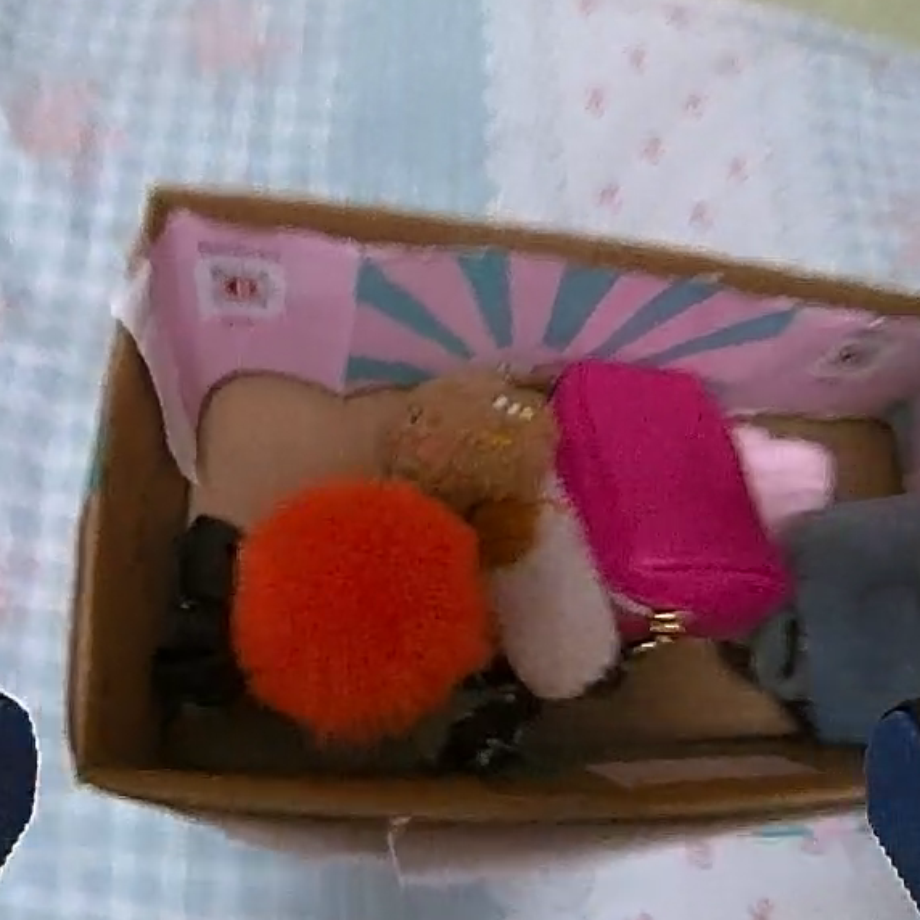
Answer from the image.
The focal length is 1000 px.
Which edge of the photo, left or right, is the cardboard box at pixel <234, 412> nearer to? left
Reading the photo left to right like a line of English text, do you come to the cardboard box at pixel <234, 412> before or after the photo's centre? before
